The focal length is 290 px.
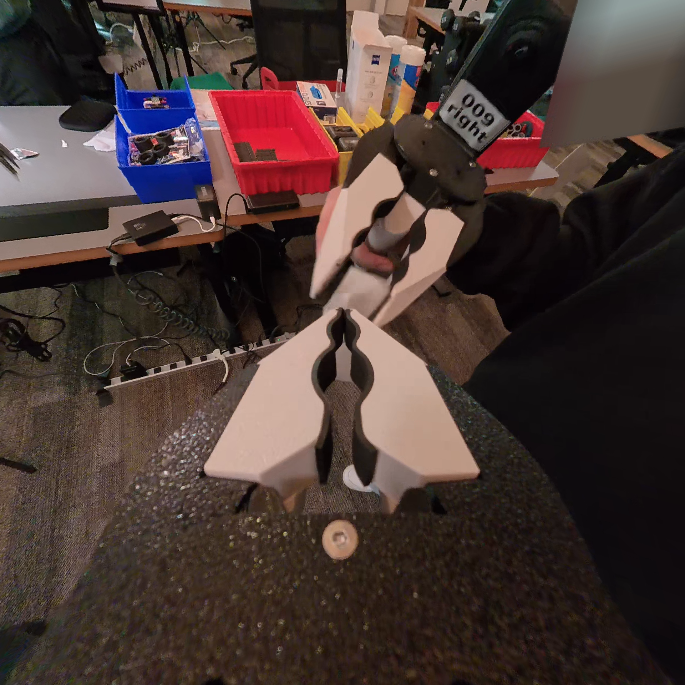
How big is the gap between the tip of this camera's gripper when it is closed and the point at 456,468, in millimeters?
100

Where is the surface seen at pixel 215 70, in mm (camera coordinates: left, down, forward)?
(1372, -2934, 3100)

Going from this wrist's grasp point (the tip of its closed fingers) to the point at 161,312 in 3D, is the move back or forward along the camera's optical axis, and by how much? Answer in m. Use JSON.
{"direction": "forward", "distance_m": 0.788}

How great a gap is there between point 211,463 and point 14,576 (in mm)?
1463

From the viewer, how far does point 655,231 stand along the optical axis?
22.2cm

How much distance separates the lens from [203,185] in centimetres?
75.4

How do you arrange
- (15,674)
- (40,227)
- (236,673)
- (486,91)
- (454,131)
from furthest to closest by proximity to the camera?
(15,674) → (40,227) → (454,131) → (486,91) → (236,673)

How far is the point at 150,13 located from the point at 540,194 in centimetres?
249.8

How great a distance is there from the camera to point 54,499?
3.288ft

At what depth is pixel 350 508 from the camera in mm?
1097

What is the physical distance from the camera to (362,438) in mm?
72

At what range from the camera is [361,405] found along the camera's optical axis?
0.270ft

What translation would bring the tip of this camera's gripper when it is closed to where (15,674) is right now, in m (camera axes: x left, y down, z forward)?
(0.849, 0.876, 0.592)

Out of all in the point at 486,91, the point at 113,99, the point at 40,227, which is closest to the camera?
the point at 486,91

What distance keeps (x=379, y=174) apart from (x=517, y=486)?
6.67 inches

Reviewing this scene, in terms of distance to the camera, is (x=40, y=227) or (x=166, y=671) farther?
(x=40, y=227)

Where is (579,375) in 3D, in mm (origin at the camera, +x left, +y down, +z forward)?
(-179, 25, 218)

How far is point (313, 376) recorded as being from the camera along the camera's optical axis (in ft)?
0.30

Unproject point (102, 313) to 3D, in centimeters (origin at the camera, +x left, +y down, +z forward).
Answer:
(117.1, -14.2, 140.3)

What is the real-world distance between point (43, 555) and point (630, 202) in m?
1.62

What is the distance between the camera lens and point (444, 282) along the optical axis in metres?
1.77

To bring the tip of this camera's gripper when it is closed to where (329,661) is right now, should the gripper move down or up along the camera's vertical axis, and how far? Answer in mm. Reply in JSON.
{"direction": "down", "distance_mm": 57}

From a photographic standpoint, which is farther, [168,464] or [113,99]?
[113,99]

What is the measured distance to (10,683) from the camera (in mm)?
740

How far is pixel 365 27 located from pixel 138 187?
951 mm

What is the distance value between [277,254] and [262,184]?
86.2 cm
